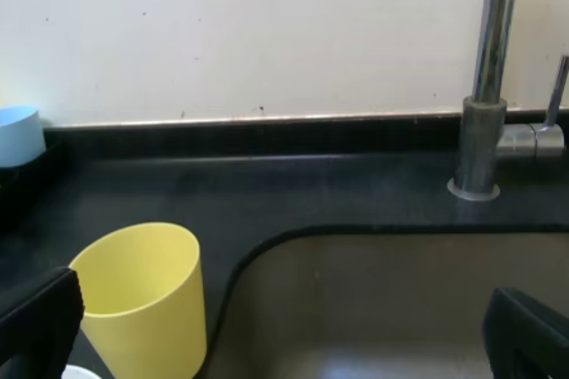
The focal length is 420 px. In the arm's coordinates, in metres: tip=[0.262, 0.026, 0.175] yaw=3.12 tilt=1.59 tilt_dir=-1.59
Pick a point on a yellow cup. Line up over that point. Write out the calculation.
Yellow cup: at (138, 271)
Where the gripper would land: below the image
Offset right in the image ~ -0.109 m
Offset up in the image ~ 0.128 m
Image right, in the arm's axes = (cos(yaw), sin(yaw)) = (cos(3.12), sin(3.12)) = (-1.000, 0.022)
Image up, in the arm's axes = (-sin(yaw), cos(yaw)) = (-0.022, -1.000)
Move = offset right * image right + offset up * image up = -0.109 * (-1.000, 0.022) + 0.128 * (-0.022, -1.000) = (0.106, -0.130) m
Goal = tip + move = (0.262, 0.026) + (0.106, -0.130) = (0.368, -0.104) m
Distance to move = sqrt(0.106**2 + (-0.130)**2) = 0.168 m
Lined up before the move (within 0.02 m)? 0.168 >= 0.02, so no
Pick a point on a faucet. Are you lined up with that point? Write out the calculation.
Faucet: at (493, 142)
Where the gripper would land: below the image
Offset right in the image ~ 0.173 m
Offset up in the image ~ 0.270 m
Image right, in the arm's axes = (cos(yaw), sin(yaw)) = (cos(3.12), sin(3.12)) = (-1.000, 0.022)
Image up, in the arm's axes = (-sin(yaw), cos(yaw)) = (-0.022, -1.000)
Move = offset right * image right + offset up * image up = 0.173 * (-1.000, 0.022) + 0.270 * (-0.022, -1.000) = (-0.179, -0.266) m
Goal = tip + move = (0.262, 0.026) + (-0.179, -0.266) = (0.083, -0.240) m
Distance to move = sqrt((-0.179)**2 + (-0.266)**2) = 0.321 m
Lined up (within 0.02 m)? 0.321 >= 0.02, so no
